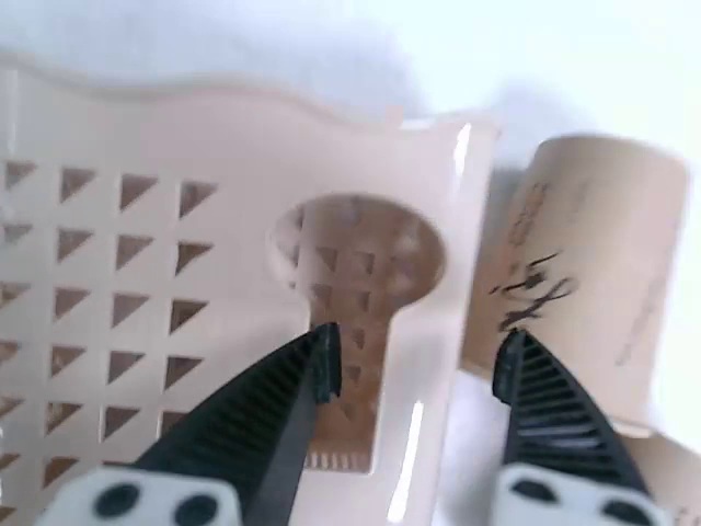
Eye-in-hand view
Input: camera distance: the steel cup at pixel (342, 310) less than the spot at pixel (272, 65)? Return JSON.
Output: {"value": null}
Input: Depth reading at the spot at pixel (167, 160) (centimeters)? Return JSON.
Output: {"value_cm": 14.2}
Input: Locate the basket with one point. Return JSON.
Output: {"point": [165, 164]}
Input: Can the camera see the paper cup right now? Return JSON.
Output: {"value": true}
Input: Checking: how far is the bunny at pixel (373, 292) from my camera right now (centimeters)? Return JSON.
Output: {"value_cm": null}
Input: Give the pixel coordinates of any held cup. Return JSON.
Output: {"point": null}
